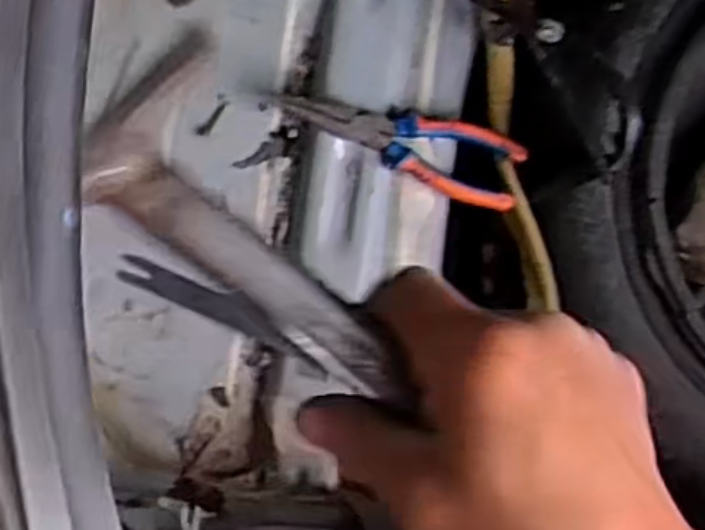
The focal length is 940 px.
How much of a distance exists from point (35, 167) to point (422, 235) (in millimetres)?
574

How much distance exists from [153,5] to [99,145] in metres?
0.484

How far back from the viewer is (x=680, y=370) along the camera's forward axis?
0.738 metres

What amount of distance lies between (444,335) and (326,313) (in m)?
0.044

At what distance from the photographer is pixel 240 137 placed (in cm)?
74.2

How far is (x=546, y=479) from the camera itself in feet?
0.852

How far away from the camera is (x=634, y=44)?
78.6 centimetres

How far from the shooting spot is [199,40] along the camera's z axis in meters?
0.299

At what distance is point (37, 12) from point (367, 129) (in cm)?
53.6

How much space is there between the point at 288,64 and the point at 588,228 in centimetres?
26.9

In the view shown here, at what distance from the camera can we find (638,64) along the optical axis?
2.556ft

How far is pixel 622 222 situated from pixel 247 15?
0.336 m

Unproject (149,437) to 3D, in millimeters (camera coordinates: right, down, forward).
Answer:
(-152, 129, 711)

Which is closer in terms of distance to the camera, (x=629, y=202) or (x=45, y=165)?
(x=45, y=165)

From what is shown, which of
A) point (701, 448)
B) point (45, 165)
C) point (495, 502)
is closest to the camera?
point (45, 165)

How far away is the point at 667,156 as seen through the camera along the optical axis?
793 millimetres

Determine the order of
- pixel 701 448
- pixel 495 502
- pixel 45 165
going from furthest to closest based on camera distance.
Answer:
pixel 701 448 > pixel 495 502 > pixel 45 165

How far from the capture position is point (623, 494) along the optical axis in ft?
0.875

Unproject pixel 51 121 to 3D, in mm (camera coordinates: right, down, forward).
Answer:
(-60, -29, 196)

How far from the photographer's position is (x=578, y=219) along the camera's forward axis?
29.16 inches

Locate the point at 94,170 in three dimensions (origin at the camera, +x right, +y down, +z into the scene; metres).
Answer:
(-0.078, -0.028, 0.292)

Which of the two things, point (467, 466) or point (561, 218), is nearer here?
point (467, 466)

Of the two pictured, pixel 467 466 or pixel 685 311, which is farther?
pixel 685 311
